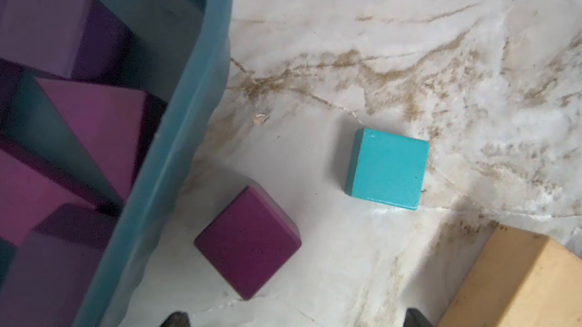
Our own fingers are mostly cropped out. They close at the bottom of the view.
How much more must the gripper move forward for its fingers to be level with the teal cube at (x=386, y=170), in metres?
0.048 metres
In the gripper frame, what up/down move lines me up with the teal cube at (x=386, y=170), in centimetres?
Up 2.4 centimetres
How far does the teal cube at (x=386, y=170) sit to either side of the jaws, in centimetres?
Right 3.7 centimetres
